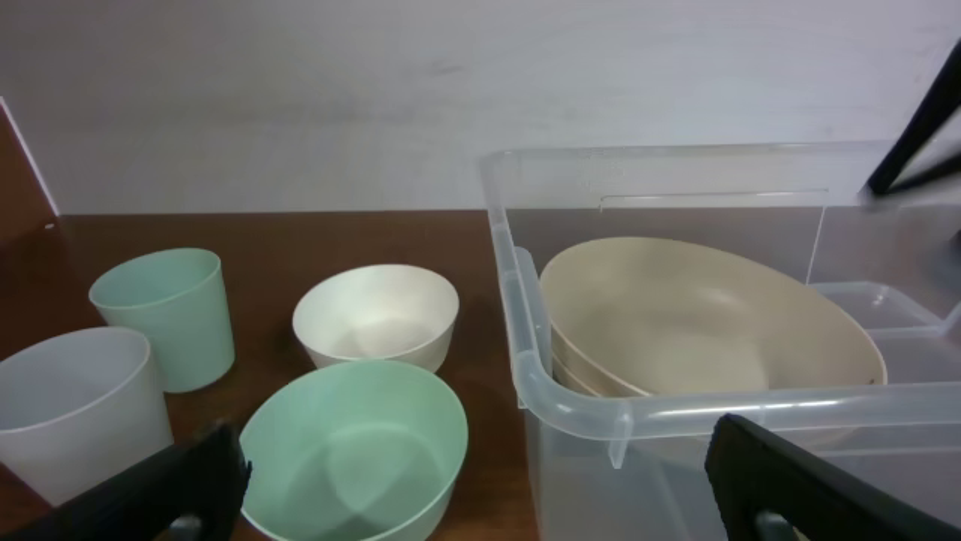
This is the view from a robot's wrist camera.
depth from camera for the bowl seen at (379, 313)
Use mm. Use a full sentence. -> The range from the camera to the bowl seen at (379, 313) is 404 mm.
depth from camera for the pale green cup seen at (355, 438)
Use mm. Use a full sentence. -> The range from the camera to the pale green cup seen at (355, 438) is 306 mm.
For the pale green cup seen at (355, 438), what's the left/right correction for the gripper? Use mm. Use a full sentence. -> For the fingers to line up with the pale green cup seen at (355, 438), the hand should shift 80 mm to the left.
The bowl seen at (379, 313), relative to the gripper: left side or right side? Use a full sentence. -> To grasp the bowl seen at (379, 313), the jaws have to slide left.
